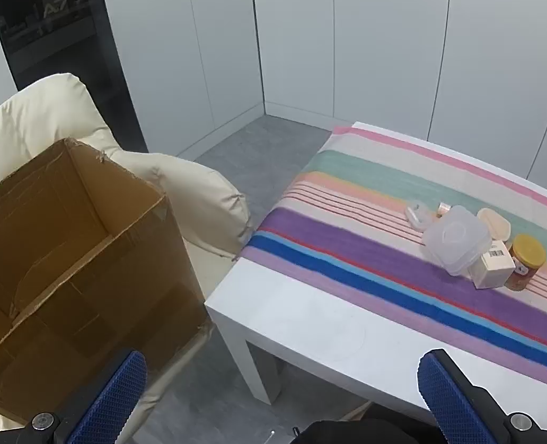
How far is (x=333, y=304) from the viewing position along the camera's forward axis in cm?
38.9

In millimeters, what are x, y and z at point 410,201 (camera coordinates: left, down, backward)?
(-227, -39, -510)

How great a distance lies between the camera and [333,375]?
1.103 feet

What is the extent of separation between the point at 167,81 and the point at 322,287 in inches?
44.95

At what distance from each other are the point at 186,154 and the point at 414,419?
1392 millimetres

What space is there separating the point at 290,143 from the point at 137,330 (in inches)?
52.95

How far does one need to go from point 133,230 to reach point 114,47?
3.372 feet

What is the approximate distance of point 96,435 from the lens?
0.064m

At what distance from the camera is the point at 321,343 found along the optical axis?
0.353 metres

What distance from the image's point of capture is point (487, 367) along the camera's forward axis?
0.299 m

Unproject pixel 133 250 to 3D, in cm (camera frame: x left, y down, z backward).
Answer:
(12.5, 2.3, -27.2)

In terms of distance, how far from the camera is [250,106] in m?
1.677

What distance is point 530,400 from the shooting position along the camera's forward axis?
0.838 ft

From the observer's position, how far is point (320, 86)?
1.467m

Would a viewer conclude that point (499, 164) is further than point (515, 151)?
Yes

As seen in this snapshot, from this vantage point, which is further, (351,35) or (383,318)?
(351,35)

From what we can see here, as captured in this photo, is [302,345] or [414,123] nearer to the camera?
[302,345]
